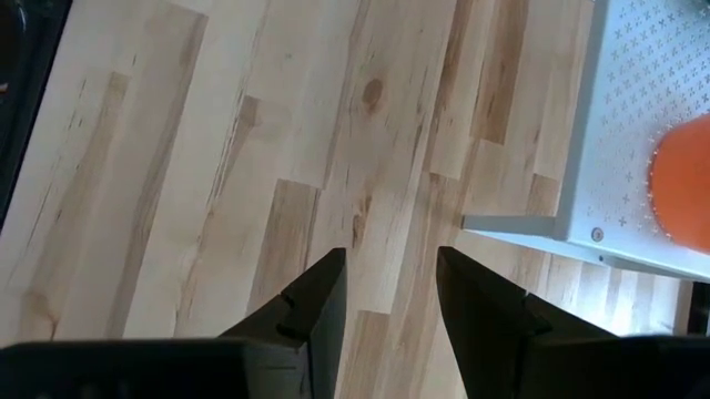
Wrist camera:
Of the surface at [494, 78] and the surface at [173, 324], which one is farther from the camera? The surface at [494, 78].
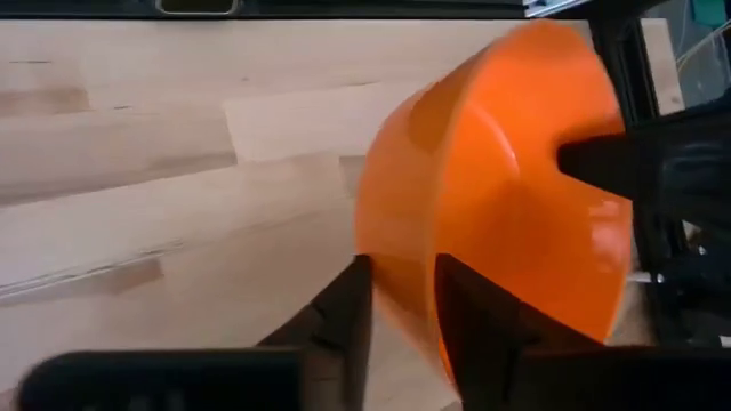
Of the surface at [368, 232] and the surface at [313, 70], which one is farther from the camera? The surface at [313, 70].
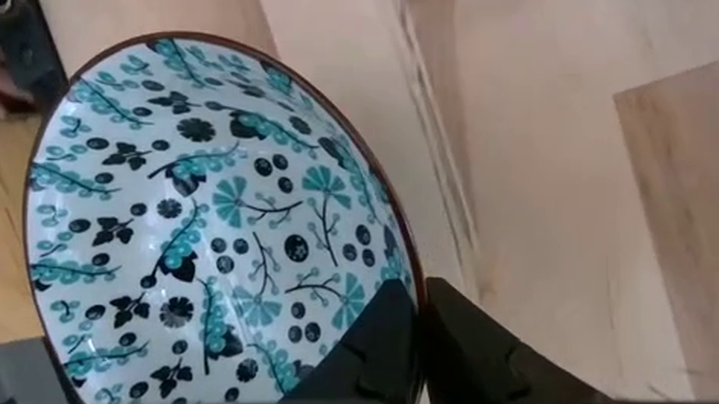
Of the surface at [83, 302] and the surface at [381, 323], which one is farther from the camera? The surface at [83, 302].
